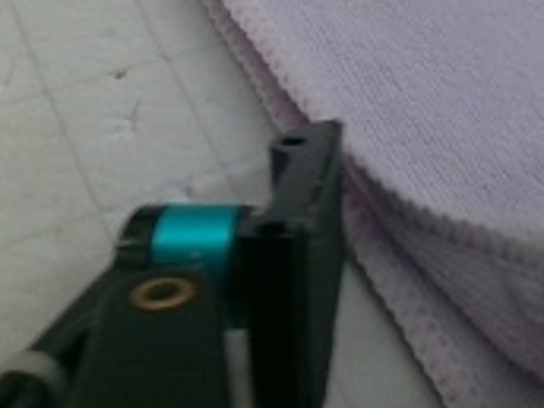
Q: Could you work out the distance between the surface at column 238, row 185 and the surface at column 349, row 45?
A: 3.8 cm
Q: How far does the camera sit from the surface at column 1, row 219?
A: 10.8 cm
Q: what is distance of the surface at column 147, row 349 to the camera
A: 6.5 cm
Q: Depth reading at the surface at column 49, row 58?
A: 12.2 cm
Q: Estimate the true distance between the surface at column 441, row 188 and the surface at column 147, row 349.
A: 5.5 cm
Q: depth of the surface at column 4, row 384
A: 6.7 cm
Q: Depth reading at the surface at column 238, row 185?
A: 11.5 cm
